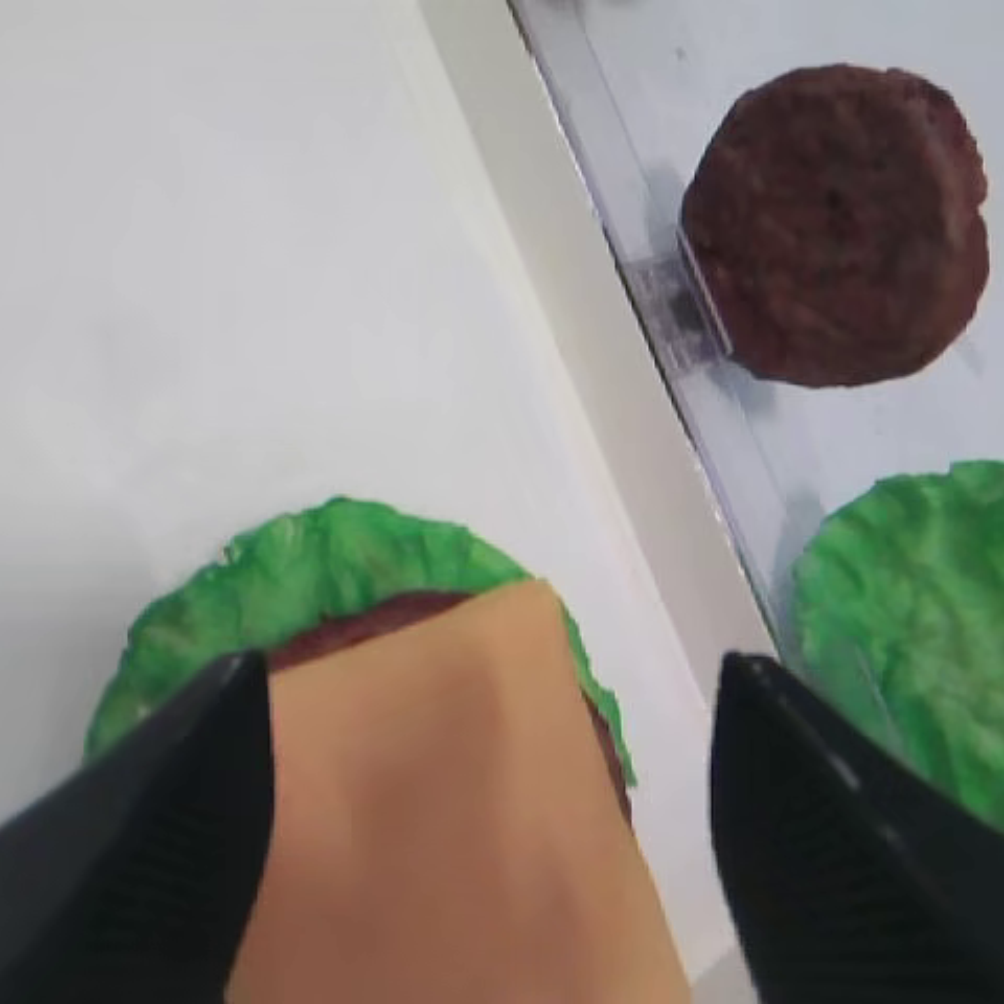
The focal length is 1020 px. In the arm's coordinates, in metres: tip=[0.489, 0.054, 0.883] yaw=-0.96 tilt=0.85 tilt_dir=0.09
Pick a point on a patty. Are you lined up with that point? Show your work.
Patty: at (835, 235)
Going straight down, the gripper lands at: (312, 732)
Error right in the image: about 0.143 m
Error up in the image: about 0.134 m
Image right, in the arm's axes = (cos(yaw), sin(yaw)) = (cos(-0.96), sin(-0.96)) = (0.574, -0.819)
Image up, in the arm's axes = (-sin(yaw), cos(yaw)) = (0.819, 0.574)
Move = error right * image right + error up * image up = 0.143 * (0.574, -0.819) + 0.134 * (0.819, 0.574) = (0.192, -0.040) m
New position = tip + move = (0.489, 0.054) + (0.192, -0.040) = (0.681, 0.014) m
Distance to move = sqrt(0.192^2 + (-0.040)^2) = 0.196 m
Lined up (within 0.02 m)? 0.196 >= 0.02, so no
